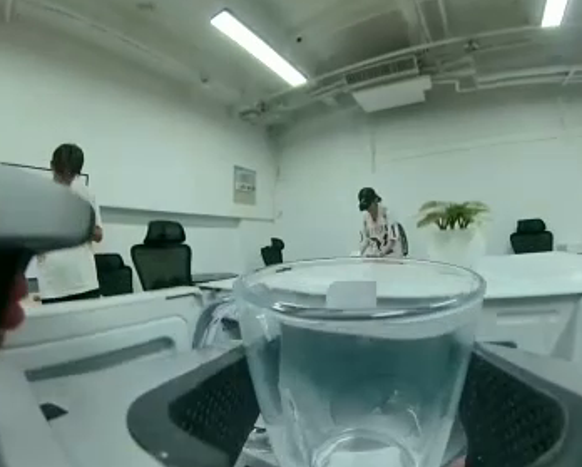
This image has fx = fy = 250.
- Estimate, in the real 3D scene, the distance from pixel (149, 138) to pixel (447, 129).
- 4.02 m.
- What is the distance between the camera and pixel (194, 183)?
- 3.66 m.
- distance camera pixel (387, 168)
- 3.58 m.
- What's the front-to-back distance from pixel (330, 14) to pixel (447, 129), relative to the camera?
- 0.55 m.
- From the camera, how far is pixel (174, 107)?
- 3.33 m.
